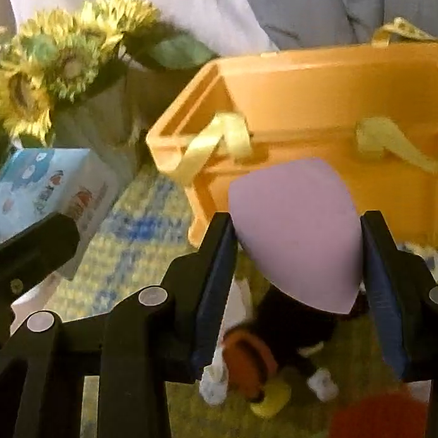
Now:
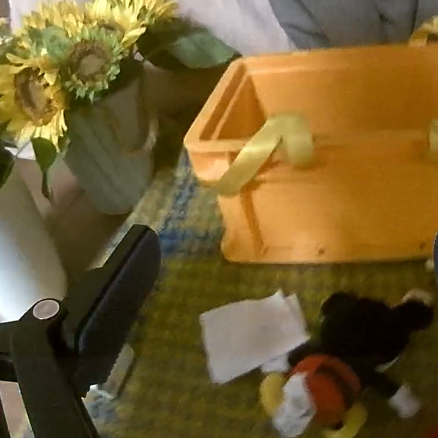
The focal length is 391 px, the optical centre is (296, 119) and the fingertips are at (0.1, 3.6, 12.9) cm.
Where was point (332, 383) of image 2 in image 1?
[249, 358]
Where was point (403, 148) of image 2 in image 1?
[336, 145]
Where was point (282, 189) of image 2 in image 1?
[232, 182]
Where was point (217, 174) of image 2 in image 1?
[173, 167]
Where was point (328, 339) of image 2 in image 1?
[260, 319]
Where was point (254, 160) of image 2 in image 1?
[201, 155]
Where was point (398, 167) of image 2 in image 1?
[333, 163]
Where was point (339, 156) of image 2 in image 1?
[277, 151]
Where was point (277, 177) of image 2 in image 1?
[226, 170]
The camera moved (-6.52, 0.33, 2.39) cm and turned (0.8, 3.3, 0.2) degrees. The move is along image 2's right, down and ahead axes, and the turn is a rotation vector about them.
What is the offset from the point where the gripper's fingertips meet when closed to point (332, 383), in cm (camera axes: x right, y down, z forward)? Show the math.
In image 1: (249, 358)
Lens distortion: too large to triangulate
Depth ≈ 19.0 cm
Right of the camera ≈ 2.1 cm
Down from the camera ≈ 15.4 cm
From the fingertips = (right, down, depth) − fingertips = (2.1, 15.4, 19.0) − (0.1, 3.6, 12.9) = (2.0, 11.8, 6.1) cm
Between the fingers? no
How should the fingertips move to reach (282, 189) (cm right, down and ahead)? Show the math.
In image 1: (232, 182)
Lens distortion: small
Without the rotation = (232, 182) rotated by (-0.8, -3.3, -0.2) degrees = (209, 189)
Disparity in x = 209 − 282 = -73 px
Pixels from centre = 209 − 296 = -87 px
Depth = (focal length × move right − pixels from centre × move ahead) ÷ disparity = (391 × (-6.52) − (-87) × 2.39) ÷ (-73) = (-2549.32 − (-207.93)) ÷ (-73) = -2341.39 ÷ (-73) = 32.1 cm
Right of the camera = (x − centre x) × depth ÷ focal length = (282 − 296) × 32.1 ÷ 391 = -1.1 cm
Down from the camera = (y − centre y) × depth ÷ focal length = (189 − 119) × 32.1 ÷ 391 = 5.7 cm
From the fingertips = (right, down, depth) − fingertips = (-1.1, 5.7, 32.1) − (0.1, 3.6, 12.9) = (-1.2, 2.1, 19.2) cm
Between the fingers? no
